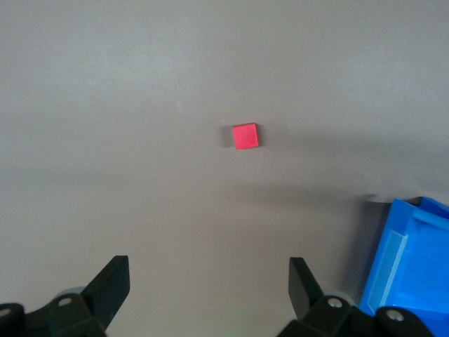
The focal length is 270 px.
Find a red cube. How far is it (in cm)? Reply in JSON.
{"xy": [245, 133], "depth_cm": 41.4}
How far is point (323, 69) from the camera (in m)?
0.42
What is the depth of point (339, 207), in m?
0.47
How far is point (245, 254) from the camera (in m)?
0.50
